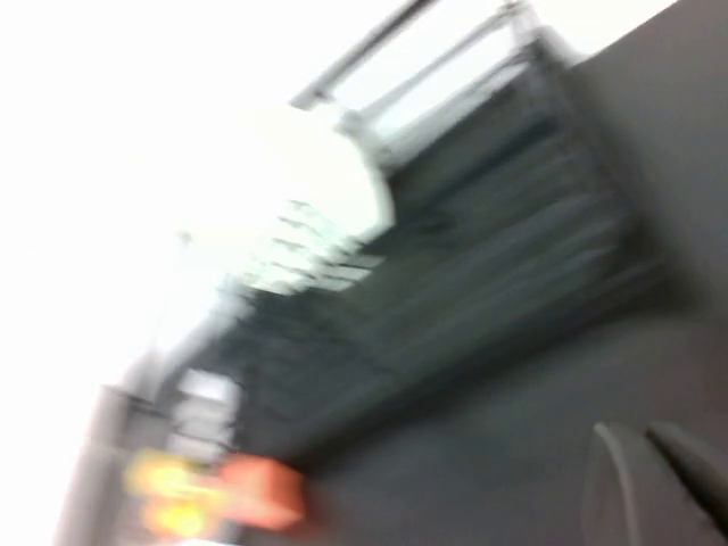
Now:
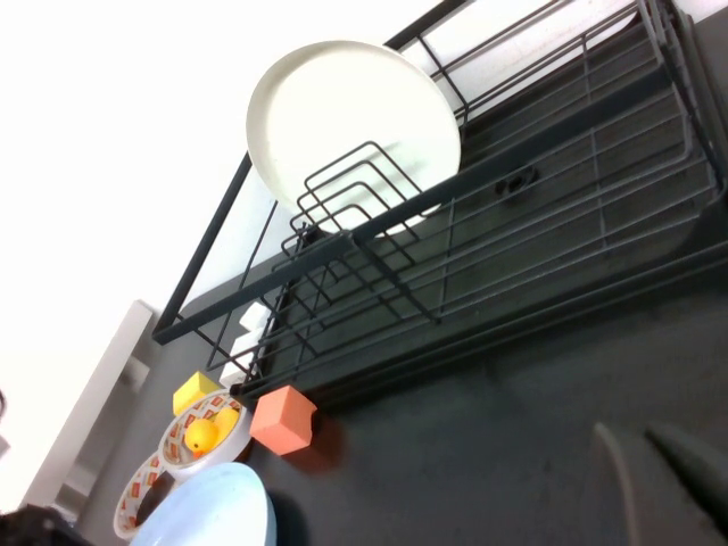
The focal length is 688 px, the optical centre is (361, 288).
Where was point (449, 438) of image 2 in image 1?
[424, 485]
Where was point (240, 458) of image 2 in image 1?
[235, 537]
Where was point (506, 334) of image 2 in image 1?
[460, 376]
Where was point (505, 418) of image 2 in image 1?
[470, 457]
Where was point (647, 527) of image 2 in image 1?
on the gripper
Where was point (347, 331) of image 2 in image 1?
[316, 395]
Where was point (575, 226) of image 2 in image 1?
[503, 265]
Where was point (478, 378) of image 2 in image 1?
[441, 422]
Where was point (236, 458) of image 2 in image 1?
[231, 538]
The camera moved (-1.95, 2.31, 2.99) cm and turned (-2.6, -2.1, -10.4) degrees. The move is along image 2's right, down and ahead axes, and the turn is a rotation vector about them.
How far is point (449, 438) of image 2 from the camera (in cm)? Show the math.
In image 1: (424, 485)
Lens distortion: small
Corrected for the turn = (424, 485) rotated by (2.6, 2.1, 10.4) degrees = (415, 463)
Shift in x = 415 - 449 = -34 px
Pixels from centre = 415 - 361 = 54 px
Depth = (focal length * move right - pixels from centre * move ahead) / shift = (688 * (-1.95) - 54 * 2.99) / (-34) = (-1341.6 - 161.46) / (-34) = -1503.06 / (-34) = 44.2 cm
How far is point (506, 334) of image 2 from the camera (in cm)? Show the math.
In image 1: (460, 376)
Lens distortion: small
Corrected for the turn = (460, 376) rotated by (2.6, 2.1, 10.4) degrees = (470, 364)
Shift in x = 470 - 506 = -36 px
Pixels from centre = 470 - 361 = 109 px
Depth = (focal length * move right - pixels from centre * move ahead) / shift = (688 * (-1.95) - 109 * 2.99) / (-36) = (-1341.6 - 325.91) / (-36) = -1667.51 / (-36) = 46.3 cm
